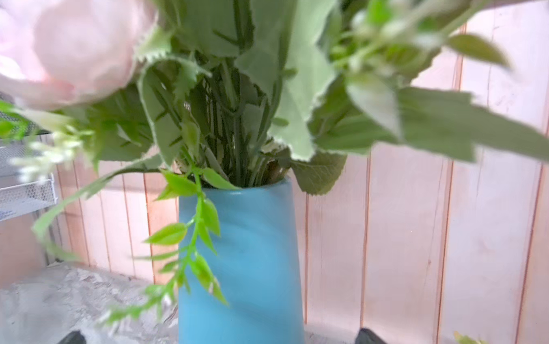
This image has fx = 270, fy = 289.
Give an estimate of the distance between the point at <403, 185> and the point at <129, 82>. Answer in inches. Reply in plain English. I get 12.9 in.
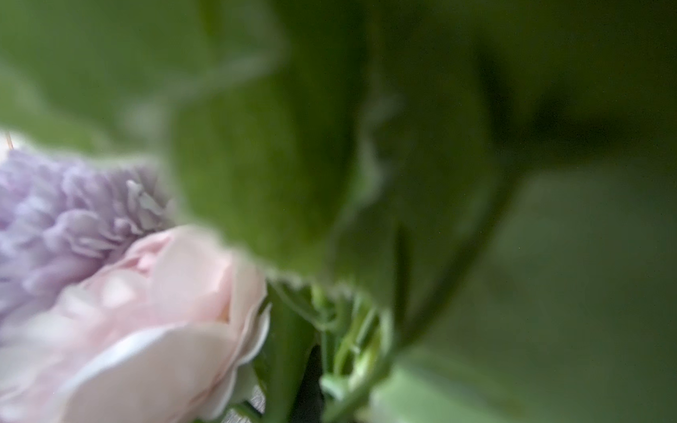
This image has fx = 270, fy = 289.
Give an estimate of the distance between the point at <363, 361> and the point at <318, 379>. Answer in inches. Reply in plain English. I get 0.8 in.
